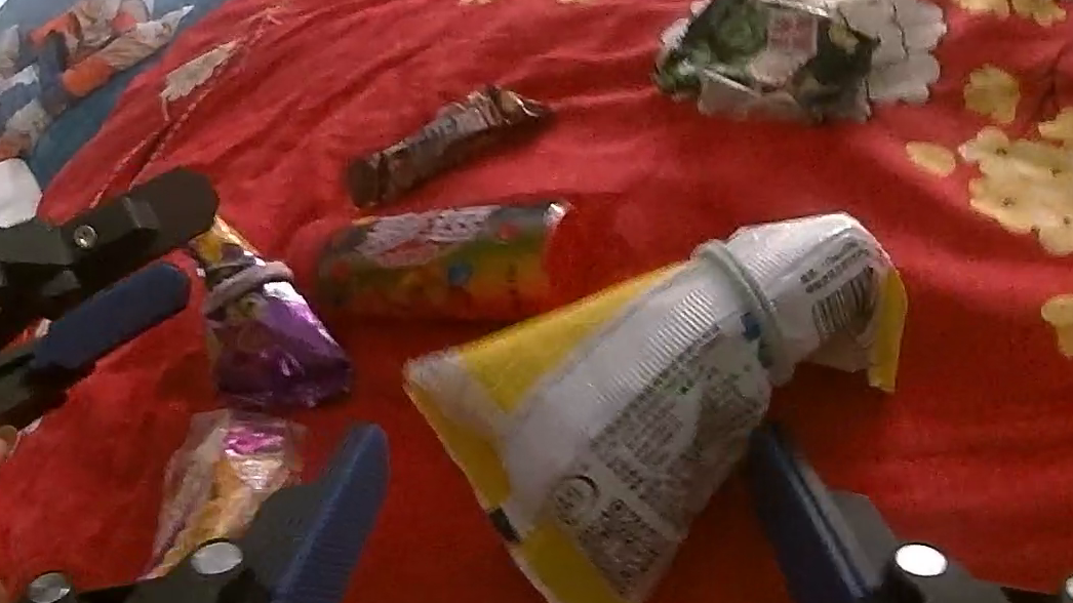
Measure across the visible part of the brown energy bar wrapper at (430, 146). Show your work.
Actual size ≈ 7.5 cm
Edge pixels: (349, 187), (527, 99)
Size in pixels = √((527 - 349)² + (187 - 99)²) = 199 px
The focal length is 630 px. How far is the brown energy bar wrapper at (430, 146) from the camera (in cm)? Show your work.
Distance = focal length · actual size / size in pixels = 630 · 7.5 / 199 = 23.7 cm
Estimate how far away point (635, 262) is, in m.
0.165
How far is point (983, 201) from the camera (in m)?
0.139
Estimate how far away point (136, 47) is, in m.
1.391
